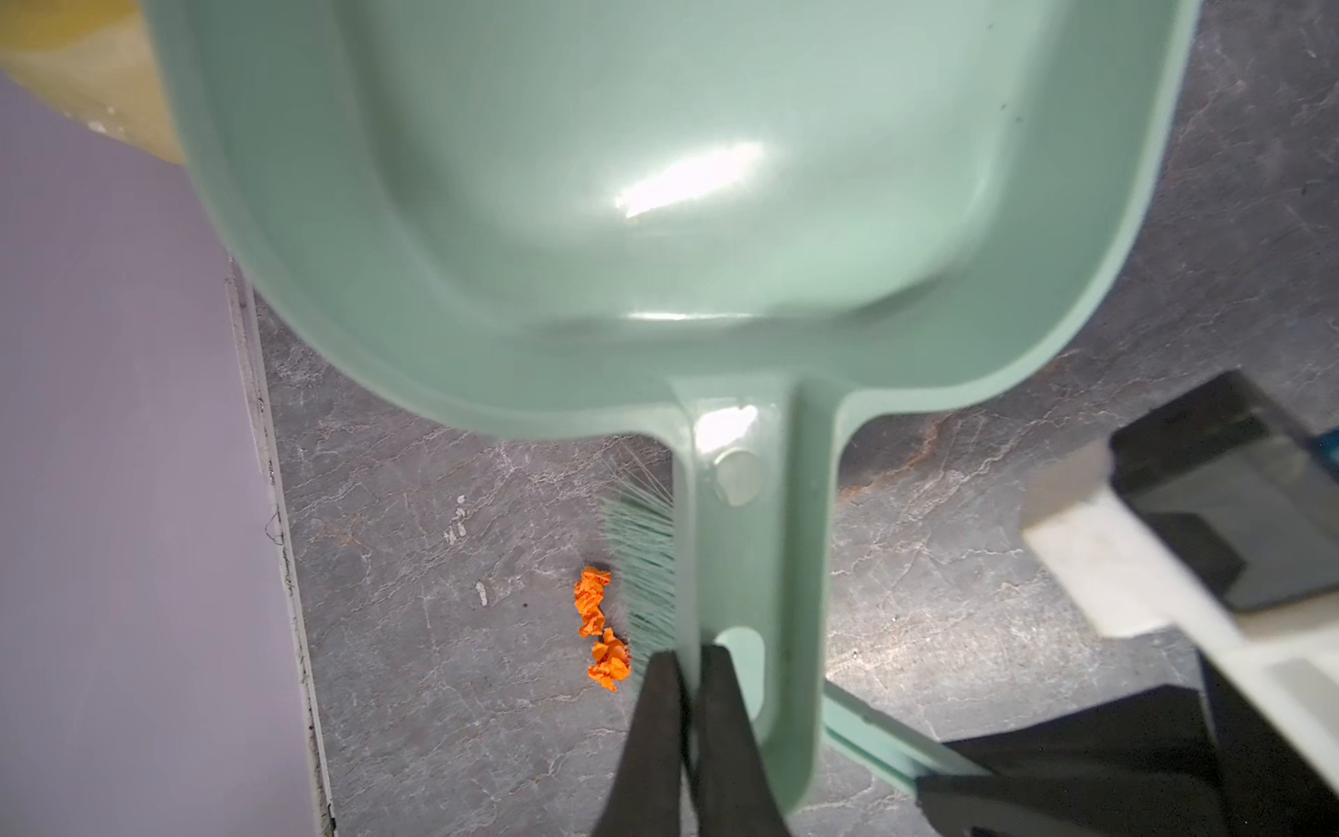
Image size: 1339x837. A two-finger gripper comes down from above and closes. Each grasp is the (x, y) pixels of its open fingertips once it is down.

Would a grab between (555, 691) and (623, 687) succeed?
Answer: No

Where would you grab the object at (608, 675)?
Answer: [[591, 559], [600, 693]]

